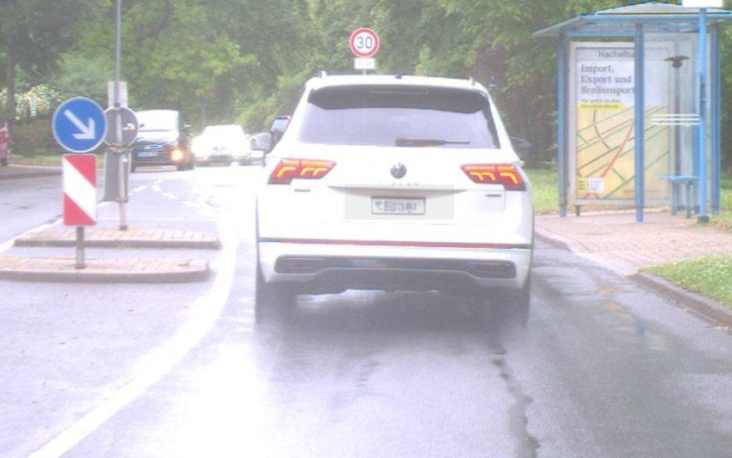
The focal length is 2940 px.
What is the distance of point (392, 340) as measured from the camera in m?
18.1

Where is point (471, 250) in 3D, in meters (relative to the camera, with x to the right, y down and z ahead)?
(0.65, 0.13, 18.03)

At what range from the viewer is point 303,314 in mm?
18464

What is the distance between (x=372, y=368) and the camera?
1816 centimetres

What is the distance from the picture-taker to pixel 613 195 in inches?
1428

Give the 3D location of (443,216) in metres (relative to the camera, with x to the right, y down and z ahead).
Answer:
(0.48, -0.08, 18.10)

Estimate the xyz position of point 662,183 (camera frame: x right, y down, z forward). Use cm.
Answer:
(341, -51, 3375)

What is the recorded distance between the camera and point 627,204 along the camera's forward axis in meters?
36.2

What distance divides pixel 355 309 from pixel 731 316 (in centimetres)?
360

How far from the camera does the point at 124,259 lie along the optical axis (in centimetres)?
2478

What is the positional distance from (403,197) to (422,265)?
1.46 ft

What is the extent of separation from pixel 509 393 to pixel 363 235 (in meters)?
2.96

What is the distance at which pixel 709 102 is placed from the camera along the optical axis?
119 feet

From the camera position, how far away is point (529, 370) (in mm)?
18054

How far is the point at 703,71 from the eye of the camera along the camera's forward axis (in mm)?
36311
